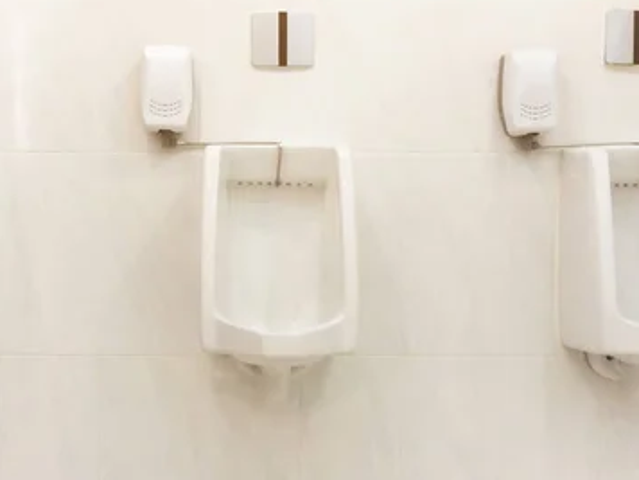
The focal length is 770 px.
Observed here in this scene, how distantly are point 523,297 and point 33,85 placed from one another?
108 centimetres

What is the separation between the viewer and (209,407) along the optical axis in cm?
154

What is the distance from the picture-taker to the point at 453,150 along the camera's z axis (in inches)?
61.3

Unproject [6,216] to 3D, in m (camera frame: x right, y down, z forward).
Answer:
(-0.63, -0.05, 1.50)

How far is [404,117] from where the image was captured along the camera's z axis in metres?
1.55

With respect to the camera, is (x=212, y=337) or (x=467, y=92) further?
(x=467, y=92)

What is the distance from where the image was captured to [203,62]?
4.98ft

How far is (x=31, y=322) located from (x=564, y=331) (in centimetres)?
107

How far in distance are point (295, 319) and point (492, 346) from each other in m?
0.41

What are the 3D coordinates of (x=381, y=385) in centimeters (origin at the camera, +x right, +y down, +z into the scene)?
(12, 29, 156)

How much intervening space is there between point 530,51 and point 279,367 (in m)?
0.78

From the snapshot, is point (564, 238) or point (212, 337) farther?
point (564, 238)

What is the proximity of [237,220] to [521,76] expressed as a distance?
2.01 ft

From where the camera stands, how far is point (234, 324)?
131cm

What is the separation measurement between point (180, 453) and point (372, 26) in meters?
0.94

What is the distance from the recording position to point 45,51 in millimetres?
1500

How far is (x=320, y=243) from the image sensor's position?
1497 millimetres

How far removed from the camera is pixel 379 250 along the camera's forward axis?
156 cm

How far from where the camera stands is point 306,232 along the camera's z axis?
4.91ft

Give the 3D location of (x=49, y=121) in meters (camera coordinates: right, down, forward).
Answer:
(-0.54, -0.24, 1.50)
